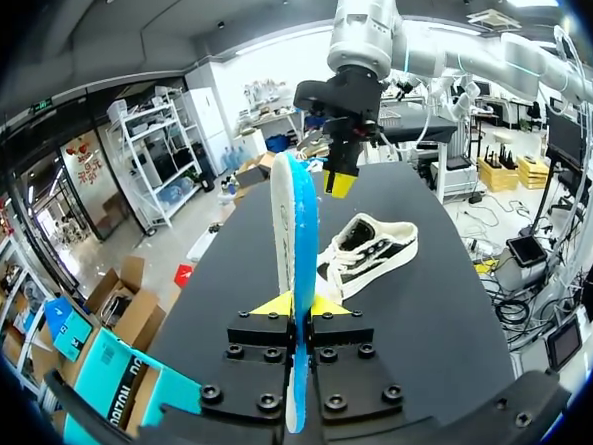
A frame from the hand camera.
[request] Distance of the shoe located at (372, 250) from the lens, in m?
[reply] 0.352 m
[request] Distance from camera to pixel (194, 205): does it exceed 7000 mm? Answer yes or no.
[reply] no
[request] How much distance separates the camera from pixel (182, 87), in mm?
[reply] 3556 mm
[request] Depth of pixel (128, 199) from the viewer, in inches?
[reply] 95.2 in
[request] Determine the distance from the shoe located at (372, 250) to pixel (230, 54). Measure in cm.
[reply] 522.7 cm
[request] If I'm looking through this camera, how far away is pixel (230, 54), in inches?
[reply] 137.5 in
